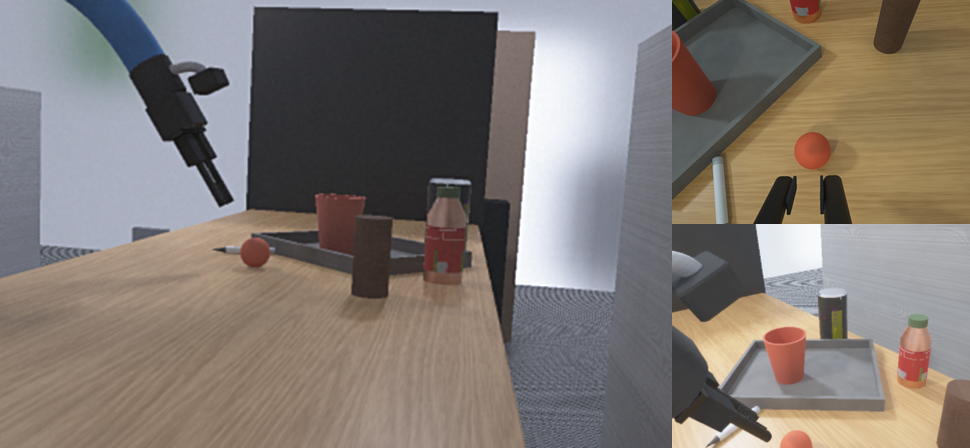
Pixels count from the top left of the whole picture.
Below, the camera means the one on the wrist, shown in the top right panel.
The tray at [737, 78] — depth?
It's about 28.3 cm away.
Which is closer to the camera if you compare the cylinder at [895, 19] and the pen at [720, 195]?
Closer: the pen
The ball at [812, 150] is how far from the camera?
19.1 cm, roughly.
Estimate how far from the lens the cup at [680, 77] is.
It's about 20.2 cm away.
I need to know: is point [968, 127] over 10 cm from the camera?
Yes
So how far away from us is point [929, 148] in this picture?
Somewhere near 22.2 cm.
